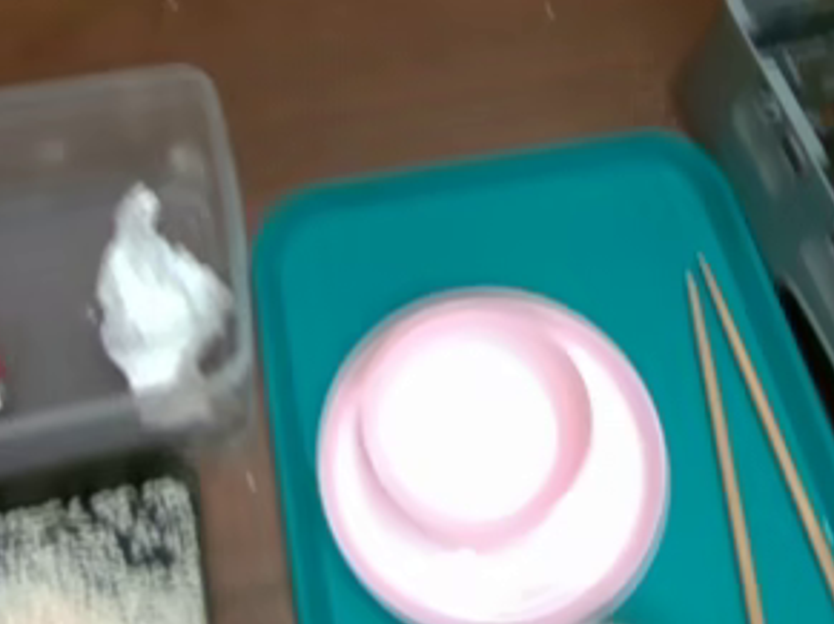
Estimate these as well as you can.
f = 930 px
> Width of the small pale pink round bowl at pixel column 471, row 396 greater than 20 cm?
no
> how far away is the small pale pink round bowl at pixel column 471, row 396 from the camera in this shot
~51.8 cm
